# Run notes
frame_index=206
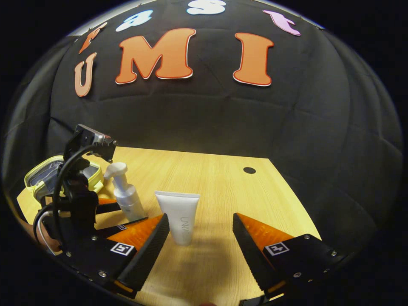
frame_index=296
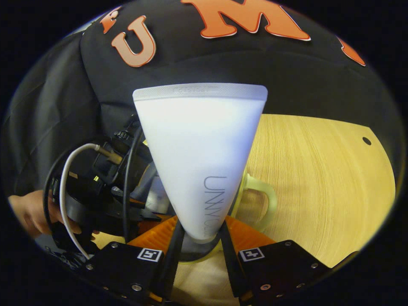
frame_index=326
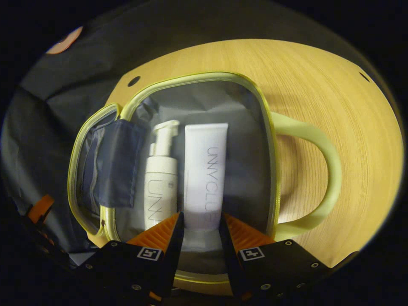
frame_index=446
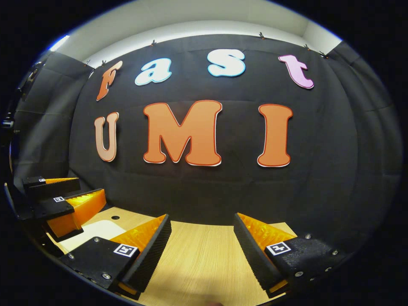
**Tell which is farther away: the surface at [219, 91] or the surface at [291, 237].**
surface at [219, 91]

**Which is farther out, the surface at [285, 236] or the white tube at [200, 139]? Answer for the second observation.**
surface at [285, 236]

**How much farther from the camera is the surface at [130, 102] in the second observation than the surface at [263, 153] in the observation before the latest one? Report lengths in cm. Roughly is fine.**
43

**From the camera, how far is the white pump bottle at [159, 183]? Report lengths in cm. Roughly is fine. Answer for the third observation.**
15

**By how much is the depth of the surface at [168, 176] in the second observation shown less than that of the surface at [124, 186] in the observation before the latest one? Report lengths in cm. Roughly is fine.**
10

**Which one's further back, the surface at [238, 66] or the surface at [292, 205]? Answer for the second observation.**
surface at [238, 66]

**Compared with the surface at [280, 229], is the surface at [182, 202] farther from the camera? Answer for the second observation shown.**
Nope

